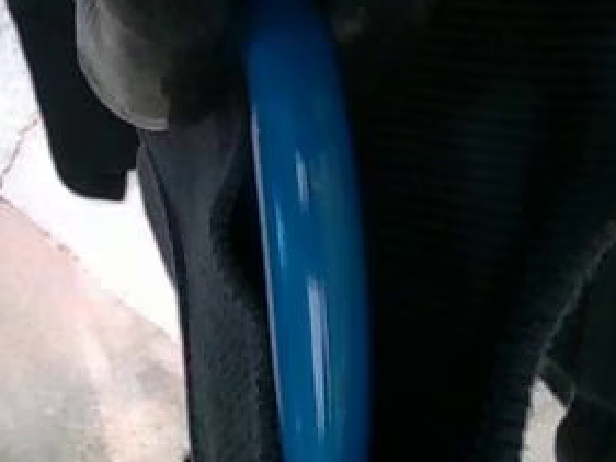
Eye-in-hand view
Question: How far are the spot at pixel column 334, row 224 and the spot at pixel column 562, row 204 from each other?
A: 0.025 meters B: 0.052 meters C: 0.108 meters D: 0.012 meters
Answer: A: 0.025 meters

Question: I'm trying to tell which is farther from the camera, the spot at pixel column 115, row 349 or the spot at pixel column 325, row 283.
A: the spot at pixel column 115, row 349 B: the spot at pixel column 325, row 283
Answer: A: the spot at pixel column 115, row 349

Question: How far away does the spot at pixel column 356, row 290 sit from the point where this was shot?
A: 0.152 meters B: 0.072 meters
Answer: B: 0.072 meters

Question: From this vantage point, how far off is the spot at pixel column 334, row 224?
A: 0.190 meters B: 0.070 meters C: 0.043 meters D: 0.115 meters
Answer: B: 0.070 meters

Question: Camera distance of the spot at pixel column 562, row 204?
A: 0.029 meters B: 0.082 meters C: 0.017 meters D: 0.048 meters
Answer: B: 0.082 meters

